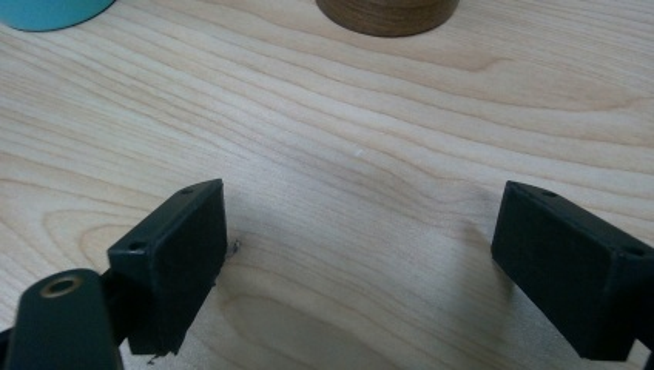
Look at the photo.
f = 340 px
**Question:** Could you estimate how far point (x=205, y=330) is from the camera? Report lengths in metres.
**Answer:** 0.091 metres

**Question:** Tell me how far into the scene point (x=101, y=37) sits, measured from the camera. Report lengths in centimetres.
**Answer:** 14.5 centimetres

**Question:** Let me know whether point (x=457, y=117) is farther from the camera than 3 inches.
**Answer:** yes

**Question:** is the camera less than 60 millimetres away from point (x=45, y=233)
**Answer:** no

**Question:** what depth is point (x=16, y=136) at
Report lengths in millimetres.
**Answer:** 121 millimetres

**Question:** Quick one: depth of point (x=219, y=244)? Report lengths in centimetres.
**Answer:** 9.0 centimetres

